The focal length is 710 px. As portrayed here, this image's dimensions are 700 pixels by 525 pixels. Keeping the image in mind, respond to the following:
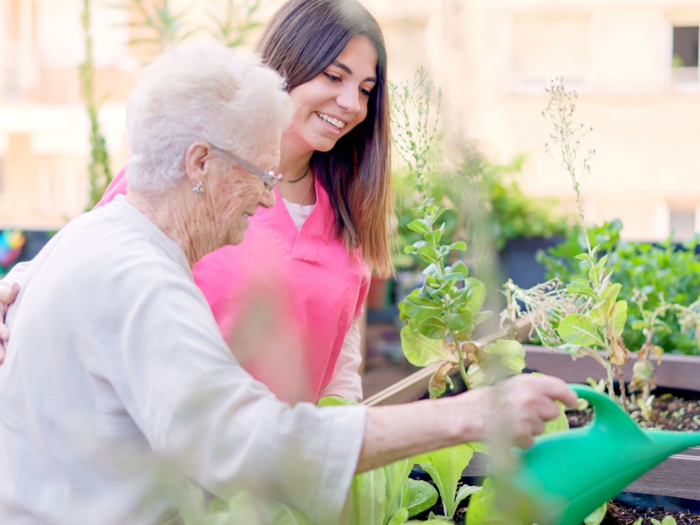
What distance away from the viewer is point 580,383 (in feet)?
6.17

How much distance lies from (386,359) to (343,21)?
3660 mm

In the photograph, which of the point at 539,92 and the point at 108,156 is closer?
the point at 108,156

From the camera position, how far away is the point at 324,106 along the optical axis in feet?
4.82

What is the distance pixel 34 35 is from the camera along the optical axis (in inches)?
461

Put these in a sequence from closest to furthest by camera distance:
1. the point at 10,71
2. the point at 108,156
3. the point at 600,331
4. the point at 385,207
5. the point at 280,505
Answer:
the point at 280,505 → the point at 600,331 → the point at 385,207 → the point at 108,156 → the point at 10,71

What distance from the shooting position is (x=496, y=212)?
3753 millimetres

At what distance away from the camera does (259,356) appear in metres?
0.81

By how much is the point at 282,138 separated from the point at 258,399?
880mm

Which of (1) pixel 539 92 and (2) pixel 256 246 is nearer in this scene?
(2) pixel 256 246

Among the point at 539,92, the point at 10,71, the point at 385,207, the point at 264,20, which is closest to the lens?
the point at 385,207

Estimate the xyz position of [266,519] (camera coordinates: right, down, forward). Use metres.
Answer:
(-0.09, 0.28, 0.77)

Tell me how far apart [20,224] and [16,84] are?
8.27 m

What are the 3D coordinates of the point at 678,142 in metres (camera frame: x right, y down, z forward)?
(3.56, -1.30, 7.70)

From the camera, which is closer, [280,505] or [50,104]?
[280,505]

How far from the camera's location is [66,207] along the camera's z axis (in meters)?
12.4

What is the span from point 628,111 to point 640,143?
506 millimetres

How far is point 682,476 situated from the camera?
117 centimetres

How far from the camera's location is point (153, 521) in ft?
2.90

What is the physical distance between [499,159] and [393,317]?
1.32 metres

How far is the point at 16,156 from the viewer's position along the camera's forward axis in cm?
1199

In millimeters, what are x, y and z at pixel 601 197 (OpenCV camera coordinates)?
(2923, -753, 8266)

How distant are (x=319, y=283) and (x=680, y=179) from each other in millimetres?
7757
